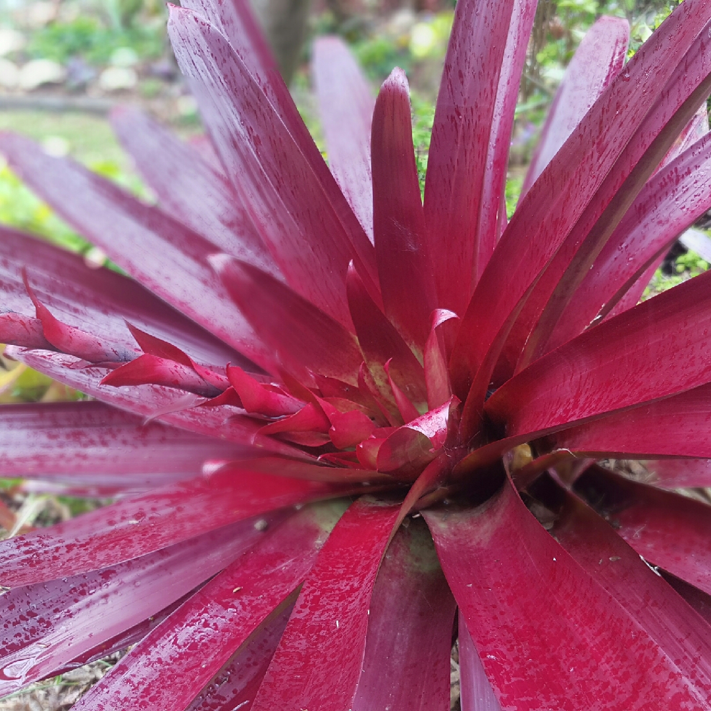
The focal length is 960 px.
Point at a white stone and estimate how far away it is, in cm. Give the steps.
Pixel: (41, 74)
Edges: (20, 78), (63, 69)
Apparent size = sqrt((63 - 20)**2 + (78 - 69)**2) = 44 px
Actual size ~ 22.0 cm
Depth = focal length * actual size / apparent size = 960 * 22.0 / 44 = 480.0 cm
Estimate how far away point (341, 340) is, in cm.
206.3
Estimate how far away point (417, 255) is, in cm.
206.0
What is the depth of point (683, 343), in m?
1.959
